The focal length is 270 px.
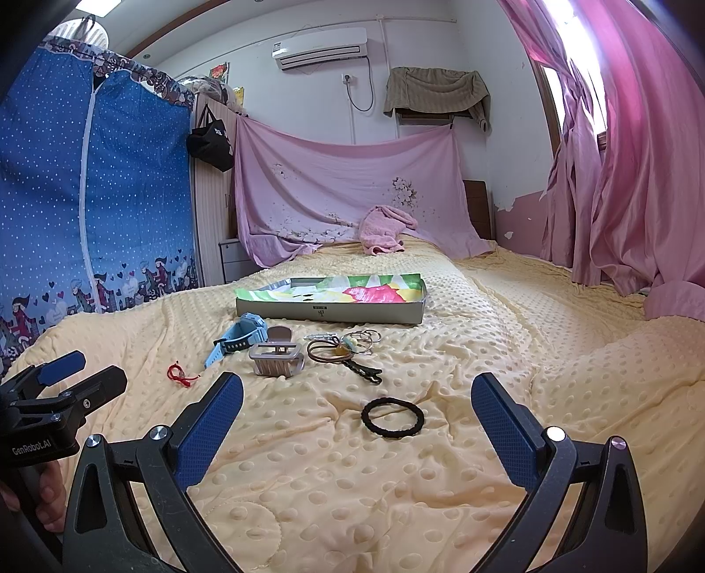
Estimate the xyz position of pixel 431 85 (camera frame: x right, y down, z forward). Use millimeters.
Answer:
(579, -1598, 1515)

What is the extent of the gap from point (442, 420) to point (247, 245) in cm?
163.3

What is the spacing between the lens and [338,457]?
17.7 cm

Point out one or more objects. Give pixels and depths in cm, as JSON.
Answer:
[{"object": "tray", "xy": [331, 311], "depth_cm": 43.4}]

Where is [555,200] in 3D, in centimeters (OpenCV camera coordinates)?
(88.2, -42.6, 88.7)

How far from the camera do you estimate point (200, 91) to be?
46.06 inches

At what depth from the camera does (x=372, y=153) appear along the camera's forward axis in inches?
71.65

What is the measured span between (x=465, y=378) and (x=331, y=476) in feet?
0.56

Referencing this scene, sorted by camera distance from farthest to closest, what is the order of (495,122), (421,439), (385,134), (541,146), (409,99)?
(385,134) > (409,99) > (495,122) > (541,146) > (421,439)

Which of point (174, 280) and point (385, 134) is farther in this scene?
point (385, 134)

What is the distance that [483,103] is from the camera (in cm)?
151.5

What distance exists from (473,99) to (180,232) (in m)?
2.16

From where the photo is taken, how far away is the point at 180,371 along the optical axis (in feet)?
0.95

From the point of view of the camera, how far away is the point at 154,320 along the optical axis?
0.42 metres

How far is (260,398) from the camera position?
0.24 meters

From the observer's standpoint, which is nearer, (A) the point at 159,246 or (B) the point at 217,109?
(A) the point at 159,246

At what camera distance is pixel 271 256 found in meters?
1.59

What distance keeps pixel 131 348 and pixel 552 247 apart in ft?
4.52
